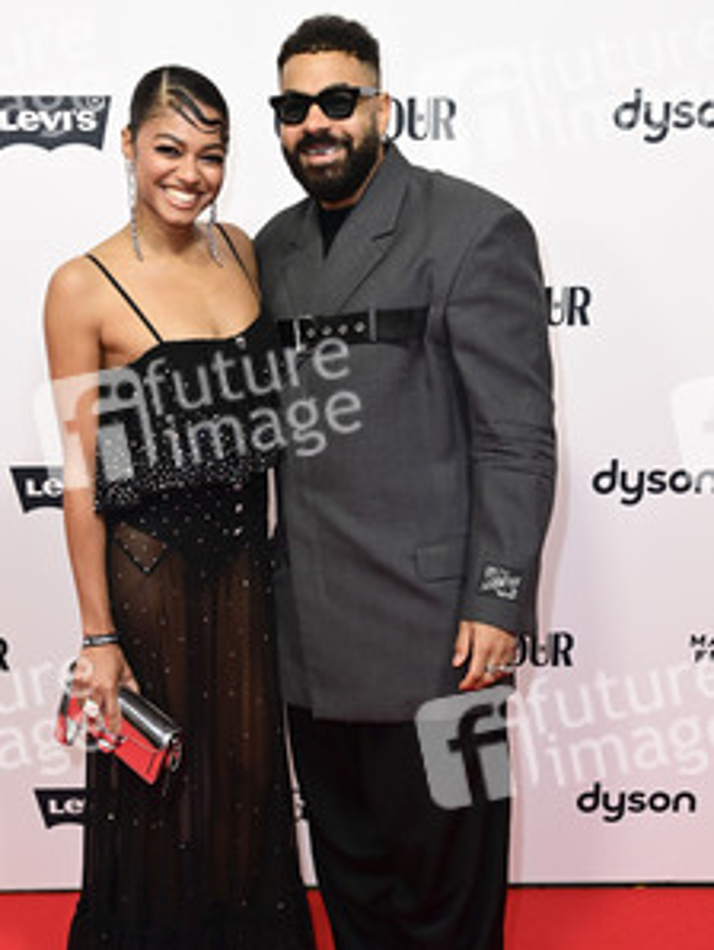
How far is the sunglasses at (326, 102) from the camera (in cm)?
206.2
